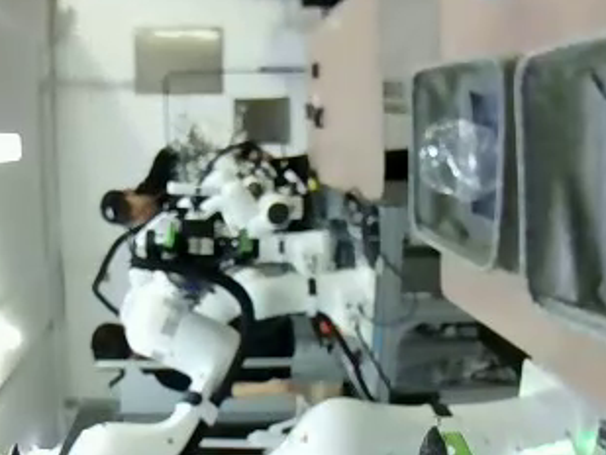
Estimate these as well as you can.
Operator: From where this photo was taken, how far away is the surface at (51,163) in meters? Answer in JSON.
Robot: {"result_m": 5.69}
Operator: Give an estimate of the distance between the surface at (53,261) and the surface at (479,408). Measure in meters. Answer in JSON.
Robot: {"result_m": 5.17}
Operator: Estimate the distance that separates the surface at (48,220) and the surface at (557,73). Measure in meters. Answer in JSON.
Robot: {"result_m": 5.40}
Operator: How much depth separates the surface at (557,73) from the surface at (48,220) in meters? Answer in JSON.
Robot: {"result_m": 4.91}
